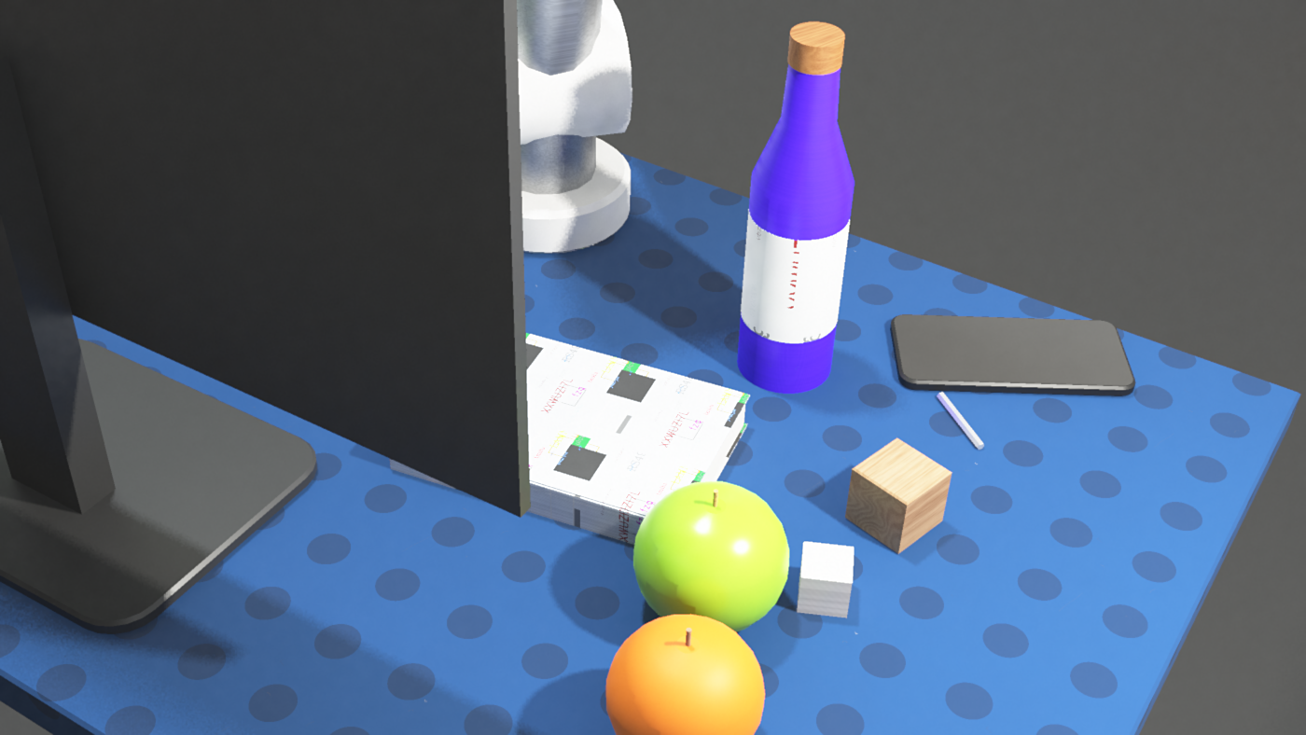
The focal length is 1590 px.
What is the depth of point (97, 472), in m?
0.877
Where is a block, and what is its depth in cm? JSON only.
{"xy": [897, 495], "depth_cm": 86.5}
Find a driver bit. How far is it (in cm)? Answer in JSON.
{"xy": [960, 421], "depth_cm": 97.0}
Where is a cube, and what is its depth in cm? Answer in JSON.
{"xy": [826, 579], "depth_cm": 83.2}
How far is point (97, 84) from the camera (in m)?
0.705
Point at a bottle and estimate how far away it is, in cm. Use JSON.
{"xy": [798, 225], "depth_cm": 91.5}
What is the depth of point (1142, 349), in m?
1.039
